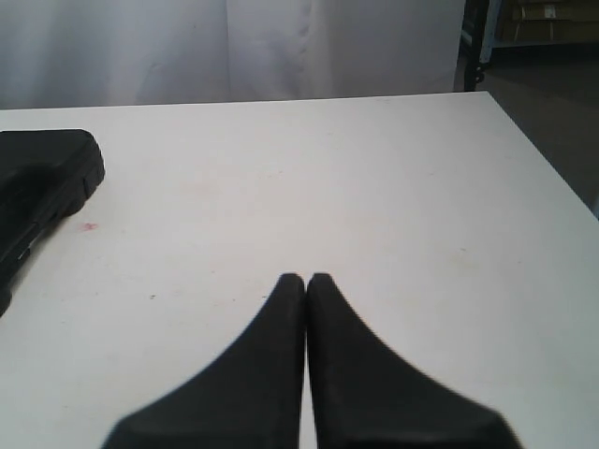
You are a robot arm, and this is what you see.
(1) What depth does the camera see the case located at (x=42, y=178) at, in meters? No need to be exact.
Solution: Roughly 0.43 meters.
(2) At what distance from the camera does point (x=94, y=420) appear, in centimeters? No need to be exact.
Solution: Roughly 28 centimeters.
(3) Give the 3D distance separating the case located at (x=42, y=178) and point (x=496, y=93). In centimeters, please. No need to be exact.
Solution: Roughly 223 centimeters.
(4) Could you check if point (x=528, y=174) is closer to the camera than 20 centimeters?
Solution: Nope.
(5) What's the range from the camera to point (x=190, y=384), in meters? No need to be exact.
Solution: Roughly 0.07 meters.
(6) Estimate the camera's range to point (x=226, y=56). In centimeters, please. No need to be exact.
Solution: Roughly 78 centimeters.
